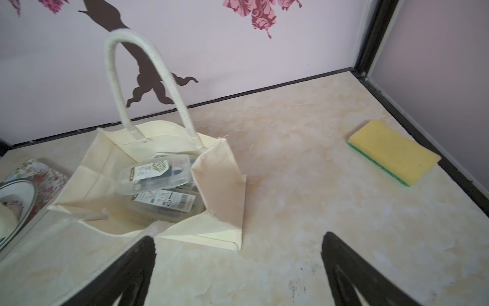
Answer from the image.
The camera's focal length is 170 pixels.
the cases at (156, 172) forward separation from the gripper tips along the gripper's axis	16 cm
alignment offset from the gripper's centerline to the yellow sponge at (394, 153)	right by 28 cm, down by 6 cm
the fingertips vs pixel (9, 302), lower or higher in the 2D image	higher
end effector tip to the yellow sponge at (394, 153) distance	35 cm
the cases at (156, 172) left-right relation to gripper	left
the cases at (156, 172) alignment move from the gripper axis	left by 13 cm, down by 7 cm
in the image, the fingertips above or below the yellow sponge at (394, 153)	below
